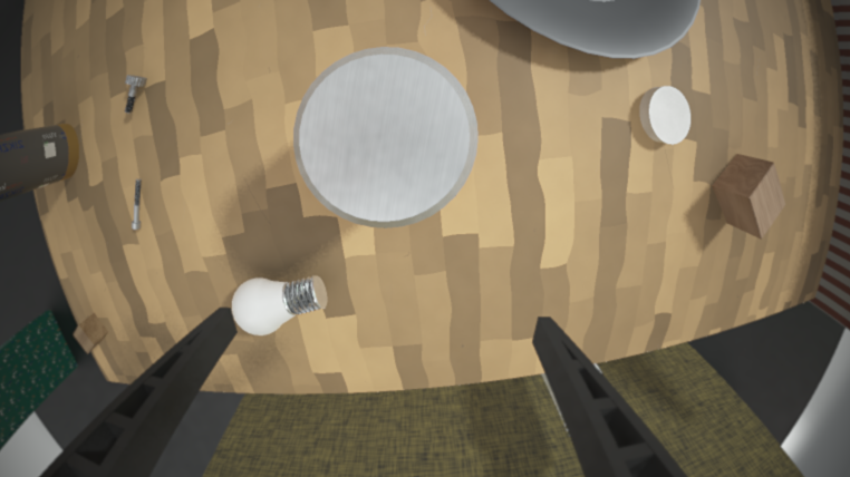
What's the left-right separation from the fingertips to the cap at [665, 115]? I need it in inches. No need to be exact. right 8 inches
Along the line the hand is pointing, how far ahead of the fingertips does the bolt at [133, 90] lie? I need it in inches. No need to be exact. roughly 6 inches
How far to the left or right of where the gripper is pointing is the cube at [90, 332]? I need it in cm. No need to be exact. left 36 centimeters
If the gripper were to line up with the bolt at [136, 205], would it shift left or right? left
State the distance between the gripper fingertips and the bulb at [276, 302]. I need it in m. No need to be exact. roughly 0.16 meters
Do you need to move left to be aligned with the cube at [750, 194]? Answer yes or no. no
